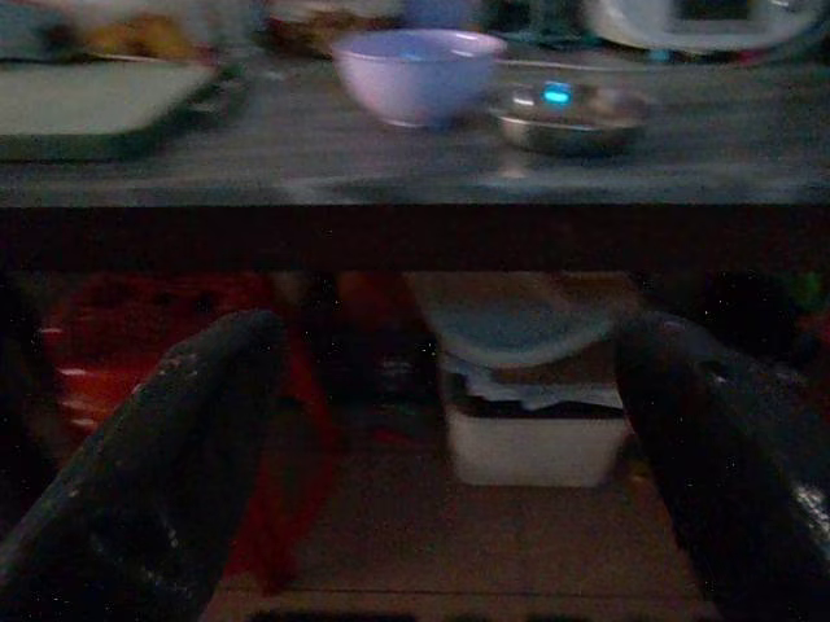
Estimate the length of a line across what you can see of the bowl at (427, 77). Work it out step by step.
True size ≈ 12.5 cm
Edge pixels: (341, 77), (490, 77)
Apparent size = 490 - 341 = 149 px
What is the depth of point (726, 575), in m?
0.07
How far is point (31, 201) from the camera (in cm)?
35.7
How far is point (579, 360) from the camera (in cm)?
83.6
